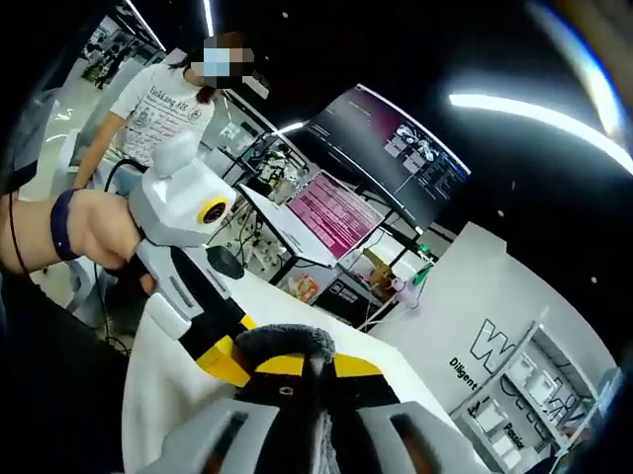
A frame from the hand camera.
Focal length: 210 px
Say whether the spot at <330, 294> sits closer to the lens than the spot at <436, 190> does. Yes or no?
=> No.
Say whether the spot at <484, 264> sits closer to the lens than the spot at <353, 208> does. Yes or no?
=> No.
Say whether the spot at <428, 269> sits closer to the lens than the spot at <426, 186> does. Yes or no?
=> No.
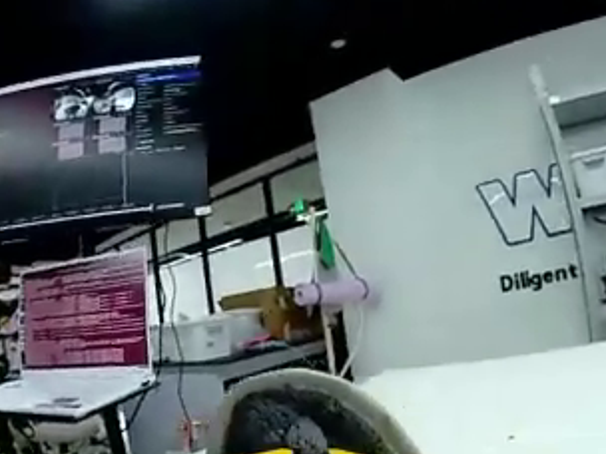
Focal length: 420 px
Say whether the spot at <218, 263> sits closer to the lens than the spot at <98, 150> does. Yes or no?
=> No.
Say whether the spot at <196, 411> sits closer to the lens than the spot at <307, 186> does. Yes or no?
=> Yes.
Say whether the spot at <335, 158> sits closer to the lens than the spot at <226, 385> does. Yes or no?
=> No.
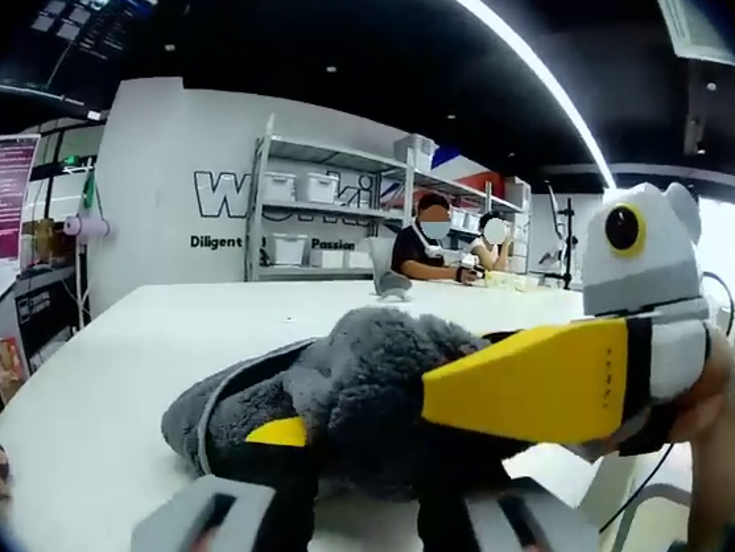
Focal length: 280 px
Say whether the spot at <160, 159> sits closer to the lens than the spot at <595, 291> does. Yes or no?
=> No.
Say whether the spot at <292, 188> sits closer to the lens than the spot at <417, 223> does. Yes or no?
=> No.
